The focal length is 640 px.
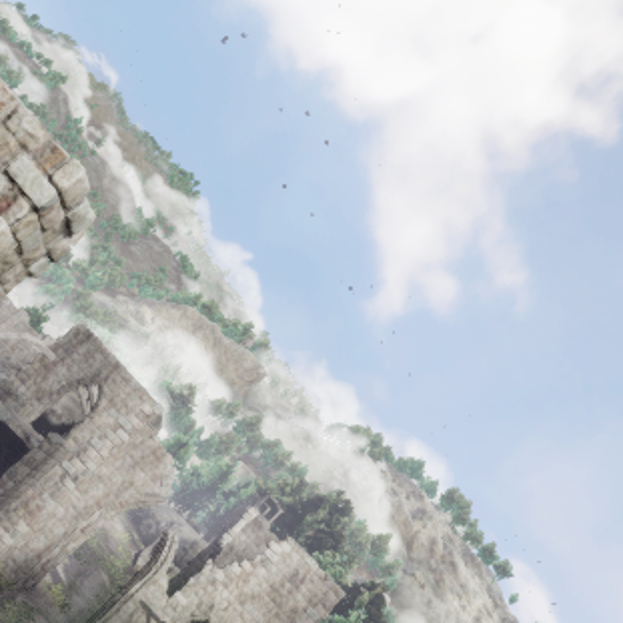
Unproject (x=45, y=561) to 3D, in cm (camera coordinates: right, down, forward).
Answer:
(-1254, 1178, 2771)

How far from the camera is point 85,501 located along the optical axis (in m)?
29.1

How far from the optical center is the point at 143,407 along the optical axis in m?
30.7

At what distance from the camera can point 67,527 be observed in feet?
93.6

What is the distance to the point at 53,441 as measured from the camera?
973 inches

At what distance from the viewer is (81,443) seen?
29.5 m

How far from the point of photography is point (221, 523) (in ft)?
233

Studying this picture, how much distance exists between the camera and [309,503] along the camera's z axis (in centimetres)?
7699

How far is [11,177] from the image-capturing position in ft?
26.1

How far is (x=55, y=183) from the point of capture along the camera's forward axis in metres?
8.08
